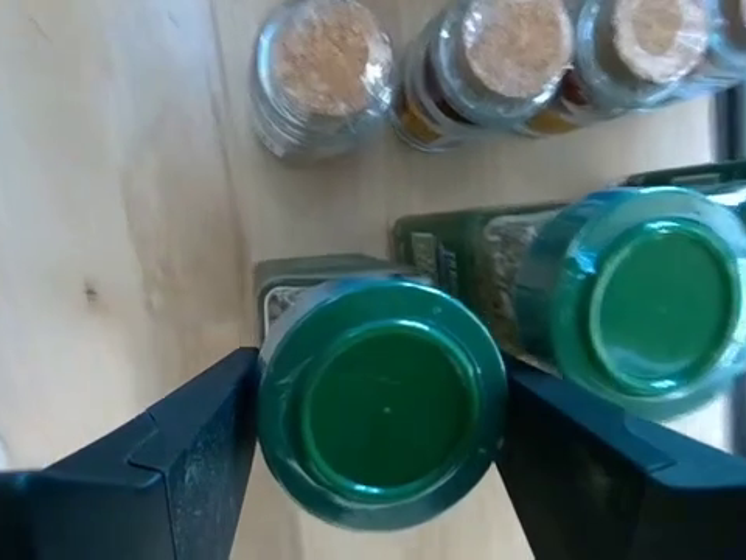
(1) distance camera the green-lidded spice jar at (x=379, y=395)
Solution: about 8 centimetres
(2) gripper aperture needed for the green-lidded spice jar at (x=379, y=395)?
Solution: about 4 centimetres
